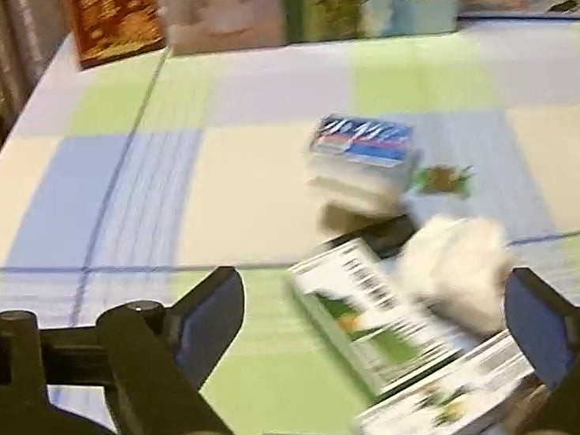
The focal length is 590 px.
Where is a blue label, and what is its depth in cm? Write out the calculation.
Position in the image: (376, 142)
Opposite edges: (317, 130), (410, 148)
Span in the image = sqrt((410 - 317)^2 + (148 - 130)^2) = 95 px
Real span: about 7.9 cm
Distance = focal length * real span / span in the image = 590 * 7.9 / 95 = 49.1 cm
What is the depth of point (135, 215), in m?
0.442
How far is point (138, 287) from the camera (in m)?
0.384
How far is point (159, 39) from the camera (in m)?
0.644
